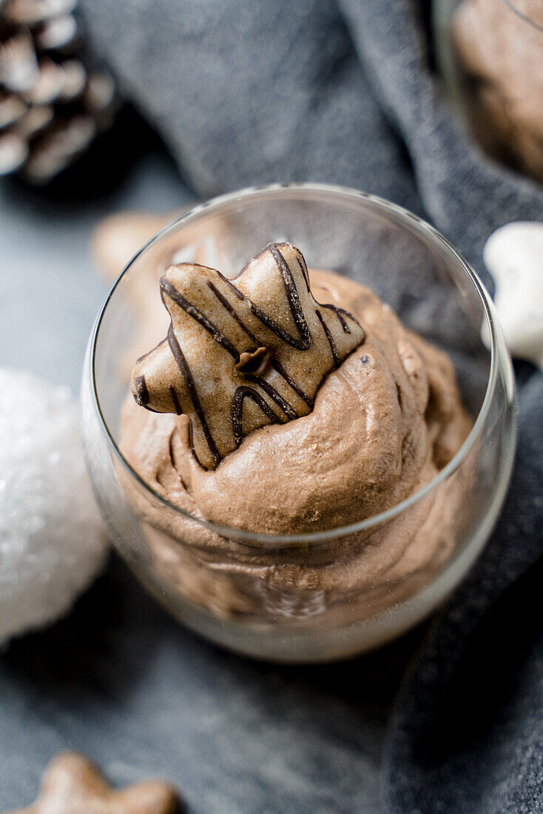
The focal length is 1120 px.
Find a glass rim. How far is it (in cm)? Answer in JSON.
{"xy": [366, 521], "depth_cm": 19.4}
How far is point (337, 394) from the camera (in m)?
0.210
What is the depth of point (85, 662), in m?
0.277
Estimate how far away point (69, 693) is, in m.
0.274
